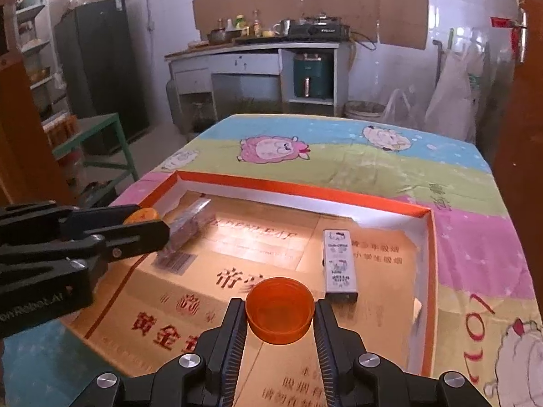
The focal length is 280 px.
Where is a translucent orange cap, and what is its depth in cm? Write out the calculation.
Position in the image: (279, 315)
Edge pixels: (280, 277), (280, 345)
Apparent span = 345 - 277 = 68 px
Real span ≈ 3.0 cm
Depth = focal length × real span / apparent span = 280 × 3.0 / 68 = 12.4 cm
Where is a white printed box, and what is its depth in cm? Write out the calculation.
Position in the image: (338, 263)
Edge pixels: (324, 267), (354, 265)
Apparent span = √((354 - 324)² + (267 - 265)²) = 30 px
Real span ≈ 2.4 cm
Depth = focal length × real span / apparent span = 280 × 2.4 / 30 = 22.4 cm
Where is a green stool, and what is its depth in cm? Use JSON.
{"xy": [123, 143], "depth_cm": 140.7}
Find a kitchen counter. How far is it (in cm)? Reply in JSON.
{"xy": [250, 54], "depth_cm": 140.4}
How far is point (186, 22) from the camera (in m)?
1.809
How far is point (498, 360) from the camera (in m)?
0.155
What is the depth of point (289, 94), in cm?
158.1
